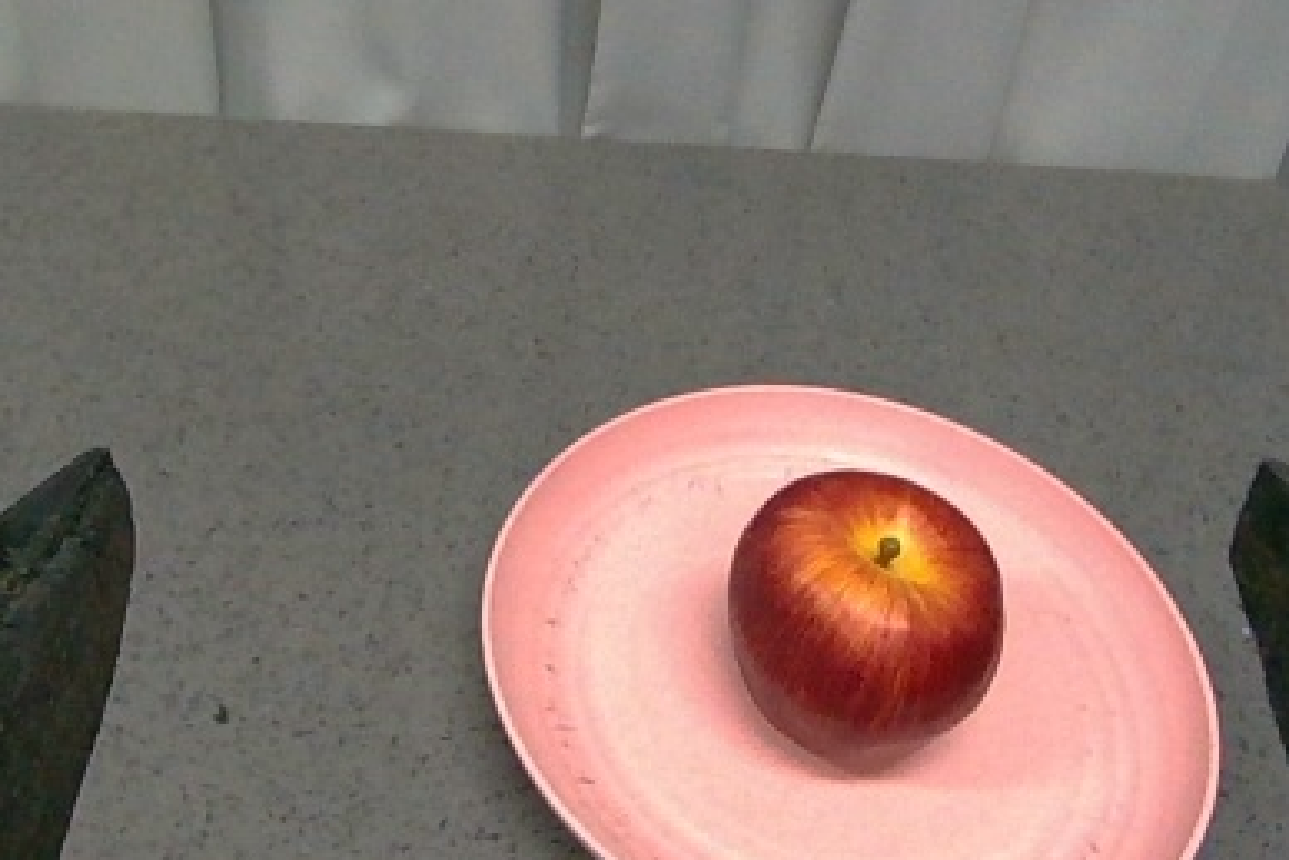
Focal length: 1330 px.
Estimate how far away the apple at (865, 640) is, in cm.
37.9
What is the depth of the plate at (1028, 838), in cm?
38.8
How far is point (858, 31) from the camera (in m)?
0.680
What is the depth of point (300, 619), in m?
0.440
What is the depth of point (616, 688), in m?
0.415
